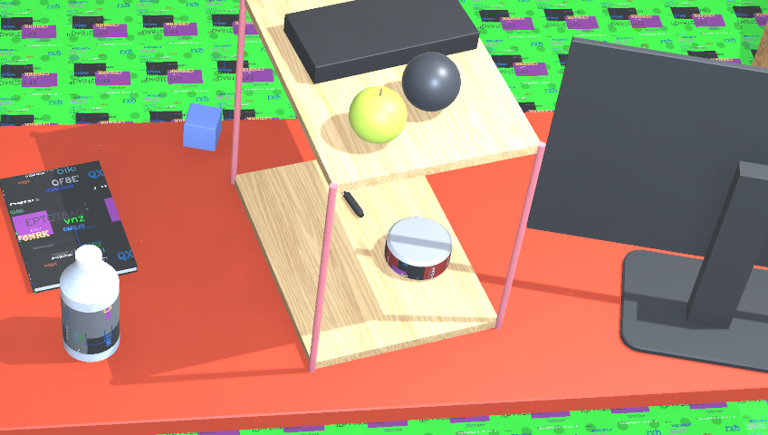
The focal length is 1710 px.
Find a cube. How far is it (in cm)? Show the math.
Pixel: (202, 127)
Edges: (198, 147), (205, 105)
Size in pixels = √((205 - 198)² + (147 - 105)²) = 43 px
Physical size ≈ 5.7 cm
Depth = focal length · physical size / size in pixels = 1710 · 5.7 / 43 = 226.7 cm
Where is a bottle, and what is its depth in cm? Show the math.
Pixel: (90, 306)
Edges: (61, 303), (119, 303)
Size in pixels = 119 - 61 = 58 px
Physical size ≈ 6.7 cm
Depth = focal length · physical size / size in pixels = 1710 · 6.7 / 58 = 197.5 cm
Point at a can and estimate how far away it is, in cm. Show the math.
Pixel: (417, 248)
Edges: (386, 243), (450, 254)
Size in pixels = √((450 - 386)² + (254 - 243)²) = 65 px
Physical size ≈ 8.3 cm
Depth = focal length · physical size / size in pixels = 1710 · 8.3 / 65 = 218.4 cm
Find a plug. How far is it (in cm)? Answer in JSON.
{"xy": [353, 204], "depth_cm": 224.6}
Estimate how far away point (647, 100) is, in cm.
195.6
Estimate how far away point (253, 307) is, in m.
2.14
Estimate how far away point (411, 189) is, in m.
2.29
